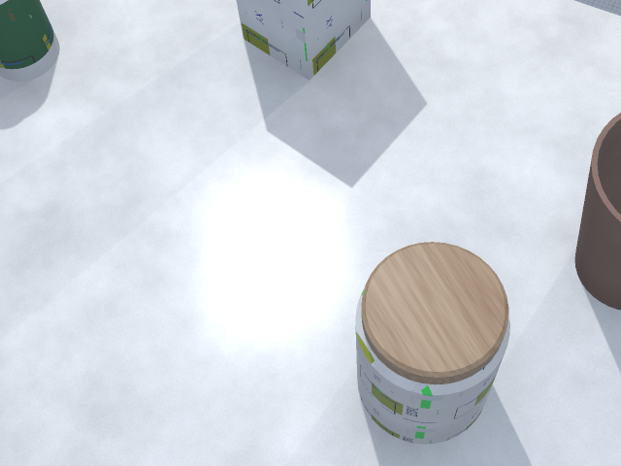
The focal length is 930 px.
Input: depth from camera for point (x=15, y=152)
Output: About 65.0 centimeters
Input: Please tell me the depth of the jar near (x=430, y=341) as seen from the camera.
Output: About 44.4 centimeters
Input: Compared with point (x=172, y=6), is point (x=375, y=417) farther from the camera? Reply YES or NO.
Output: NO
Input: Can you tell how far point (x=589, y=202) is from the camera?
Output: About 50.7 centimeters
